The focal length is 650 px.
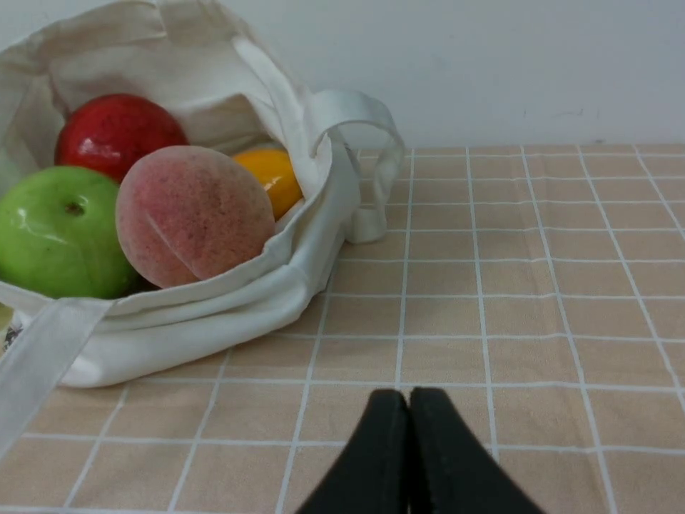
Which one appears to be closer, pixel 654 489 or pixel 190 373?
pixel 654 489

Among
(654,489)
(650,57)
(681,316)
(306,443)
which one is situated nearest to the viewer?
(654,489)

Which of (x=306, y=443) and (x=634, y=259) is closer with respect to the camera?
(x=306, y=443)

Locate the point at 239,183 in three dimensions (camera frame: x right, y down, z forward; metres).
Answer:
(-0.054, -0.039, 0.346)

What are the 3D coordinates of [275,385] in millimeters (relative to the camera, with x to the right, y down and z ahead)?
(-37, 71, 355)

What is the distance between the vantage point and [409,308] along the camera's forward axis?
1.340ft

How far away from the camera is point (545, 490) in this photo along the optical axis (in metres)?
0.296

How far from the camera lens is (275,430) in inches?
12.98

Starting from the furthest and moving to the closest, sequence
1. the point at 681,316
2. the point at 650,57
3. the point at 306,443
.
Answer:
the point at 650,57, the point at 681,316, the point at 306,443

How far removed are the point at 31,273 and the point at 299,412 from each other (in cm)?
15.5

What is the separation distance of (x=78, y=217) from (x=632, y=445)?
1.044 feet

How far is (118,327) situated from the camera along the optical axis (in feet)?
1.116

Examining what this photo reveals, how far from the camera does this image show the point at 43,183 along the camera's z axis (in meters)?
0.352

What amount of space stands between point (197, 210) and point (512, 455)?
198 mm

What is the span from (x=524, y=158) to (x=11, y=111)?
408 mm

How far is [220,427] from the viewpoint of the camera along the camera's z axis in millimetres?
332

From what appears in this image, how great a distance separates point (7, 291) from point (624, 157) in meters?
0.501

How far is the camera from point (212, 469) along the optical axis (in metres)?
0.311

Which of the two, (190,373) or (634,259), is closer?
(190,373)

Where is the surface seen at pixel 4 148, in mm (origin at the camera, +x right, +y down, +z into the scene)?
(-189, -61, 373)

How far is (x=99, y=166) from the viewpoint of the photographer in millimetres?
388

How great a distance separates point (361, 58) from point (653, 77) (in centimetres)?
25.0

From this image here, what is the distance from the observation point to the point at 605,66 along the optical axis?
21.29 inches
